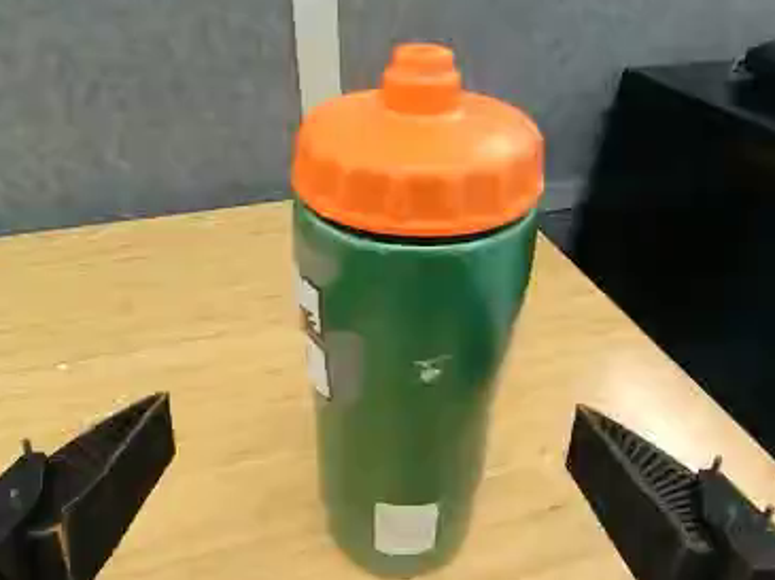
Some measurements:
Determine the physical width of the orange lid @ x=419, y=171. [inches] Format: JSON
Answer:
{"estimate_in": 2.4}
When you look at this photo, can you tell me which of the two, the bottle @ x=410, y=360 or the orange lid @ x=419, y=171, is positioned farther away from the camera that took it? Format: JSON
Answer:
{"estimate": "bottle"}
